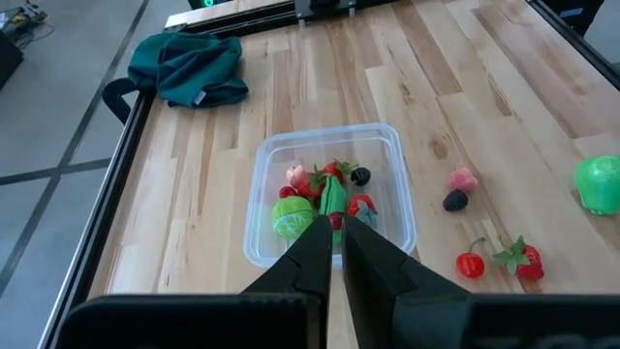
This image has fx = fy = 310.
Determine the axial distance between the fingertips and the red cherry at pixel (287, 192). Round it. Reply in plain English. That'd be 27 centimeters.
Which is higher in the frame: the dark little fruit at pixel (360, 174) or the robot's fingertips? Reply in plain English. In the frame, the dark little fruit at pixel (360, 174) appears higher than the robot's fingertips.
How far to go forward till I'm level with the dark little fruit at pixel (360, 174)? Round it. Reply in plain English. It's 27 centimeters.
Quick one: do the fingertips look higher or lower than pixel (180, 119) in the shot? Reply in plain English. In the shot, the fingertips appear lower than pixel (180, 119).
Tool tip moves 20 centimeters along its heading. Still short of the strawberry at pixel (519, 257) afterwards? no
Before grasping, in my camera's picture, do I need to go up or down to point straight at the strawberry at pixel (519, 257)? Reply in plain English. Move the hand down.
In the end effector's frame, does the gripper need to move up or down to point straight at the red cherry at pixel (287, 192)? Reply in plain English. Move down.
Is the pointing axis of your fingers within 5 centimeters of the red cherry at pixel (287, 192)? no
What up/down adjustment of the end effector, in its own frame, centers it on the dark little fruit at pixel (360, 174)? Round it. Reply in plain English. Go 8 centimeters down.
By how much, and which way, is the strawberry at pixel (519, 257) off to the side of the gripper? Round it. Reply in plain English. 19 centimeters right, roughly.
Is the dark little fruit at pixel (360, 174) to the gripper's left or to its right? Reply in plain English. Looks like right.
